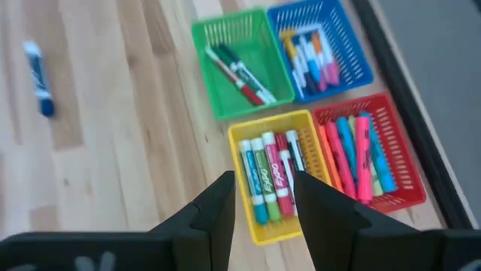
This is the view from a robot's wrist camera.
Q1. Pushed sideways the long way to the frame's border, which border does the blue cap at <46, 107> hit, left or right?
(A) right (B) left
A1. (A) right

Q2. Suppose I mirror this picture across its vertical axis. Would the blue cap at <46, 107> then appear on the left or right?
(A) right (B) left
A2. (A) right

